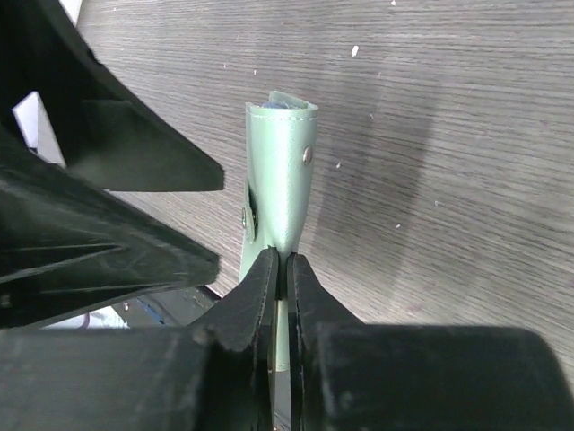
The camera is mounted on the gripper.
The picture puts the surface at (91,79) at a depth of 16.3 cm.
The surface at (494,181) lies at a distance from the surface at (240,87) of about 18.0 cm.
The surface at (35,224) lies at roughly 12.4 cm from the camera.
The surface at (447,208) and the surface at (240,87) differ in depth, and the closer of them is the surface at (447,208).
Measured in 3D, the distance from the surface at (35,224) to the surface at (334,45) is 17.3 cm.
